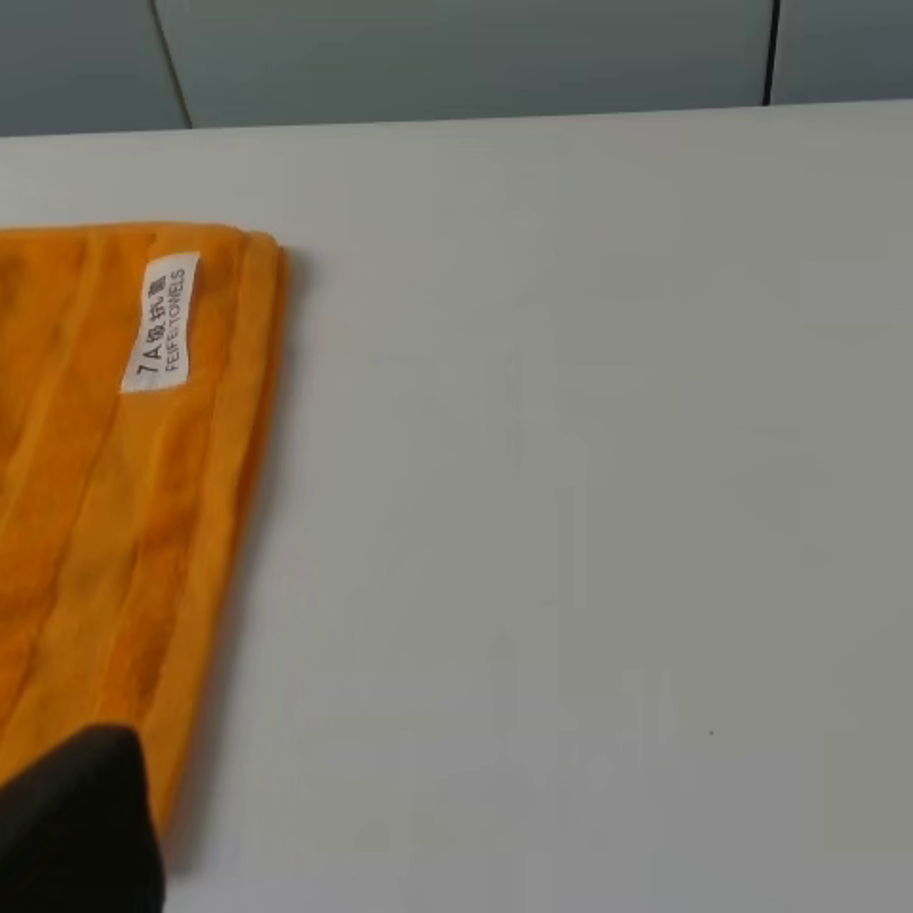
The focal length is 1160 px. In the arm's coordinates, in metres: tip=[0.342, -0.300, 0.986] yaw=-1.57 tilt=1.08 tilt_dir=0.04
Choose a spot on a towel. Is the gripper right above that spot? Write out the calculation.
Towel: at (82, 495)
Going straight down, the gripper lands: below the picture
Gap right in the picture ≈ -0.192 m
Gap up in the picture ≈ 0.224 m
Picture right, in the arm's axes = (cos(yaw), sin(yaw)) = (cos(-1.57), sin(-1.57)) = (0.001, -1.000)
Picture up, in the arm's axes = (-sin(yaw), cos(yaw)) = (1.000, 0.001)
Move = gap right × picture right + gap up × picture up = -0.192 × (0.001, -1.000) + 0.224 × (1.000, 0.001) = (0.224, 0.192) m
New position = tip + move = (0.342, -0.300) + (0.224, 0.192) = (0.566, -0.108) m
Distance to move = √(0.224² + 0.192²) = 0.295 m
Lined up (within 0.02 m)? 0.295 ≥ 0.02, so no
